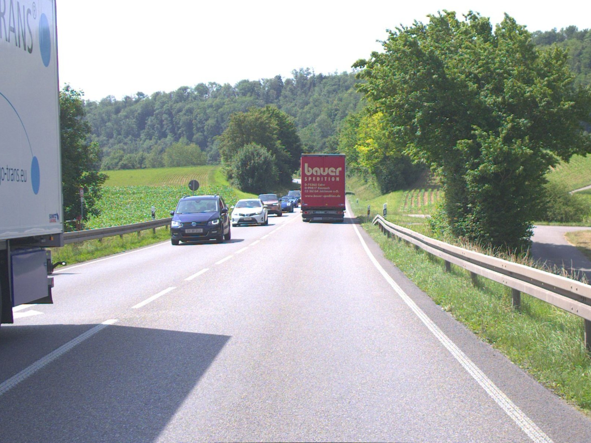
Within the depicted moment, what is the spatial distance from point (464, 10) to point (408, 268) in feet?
98.4

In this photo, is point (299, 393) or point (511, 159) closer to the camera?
point (299, 393)

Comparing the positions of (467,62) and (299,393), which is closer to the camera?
(299,393)

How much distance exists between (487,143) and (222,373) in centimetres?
3556

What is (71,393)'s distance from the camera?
32.3 feet

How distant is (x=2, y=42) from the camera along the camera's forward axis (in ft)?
40.9

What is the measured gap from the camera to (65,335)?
13991 mm

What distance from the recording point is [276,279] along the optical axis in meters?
23.7

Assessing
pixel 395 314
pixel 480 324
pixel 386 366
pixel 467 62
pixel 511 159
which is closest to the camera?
pixel 386 366

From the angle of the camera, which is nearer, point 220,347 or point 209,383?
point 209,383

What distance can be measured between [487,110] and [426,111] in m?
2.63

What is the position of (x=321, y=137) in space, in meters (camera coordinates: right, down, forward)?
(1.47, -4.73, 71.74)

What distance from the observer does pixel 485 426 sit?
27.8 feet

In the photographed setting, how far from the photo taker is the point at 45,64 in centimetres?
1423

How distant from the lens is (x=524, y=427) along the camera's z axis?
335 inches

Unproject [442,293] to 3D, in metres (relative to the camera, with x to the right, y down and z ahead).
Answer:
(2.30, 1.12, 19.79)

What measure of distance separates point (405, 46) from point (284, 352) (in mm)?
35617

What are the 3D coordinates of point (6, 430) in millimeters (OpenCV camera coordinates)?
(-1877, 1352, 8245)

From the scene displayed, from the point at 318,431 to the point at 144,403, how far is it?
1.65 meters

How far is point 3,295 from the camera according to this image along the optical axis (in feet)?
41.4

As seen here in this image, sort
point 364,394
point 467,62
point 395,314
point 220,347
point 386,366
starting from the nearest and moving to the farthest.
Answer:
point 364,394 → point 386,366 → point 220,347 → point 395,314 → point 467,62

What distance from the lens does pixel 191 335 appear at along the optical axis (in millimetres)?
13999

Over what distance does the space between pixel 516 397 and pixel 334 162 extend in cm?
6218
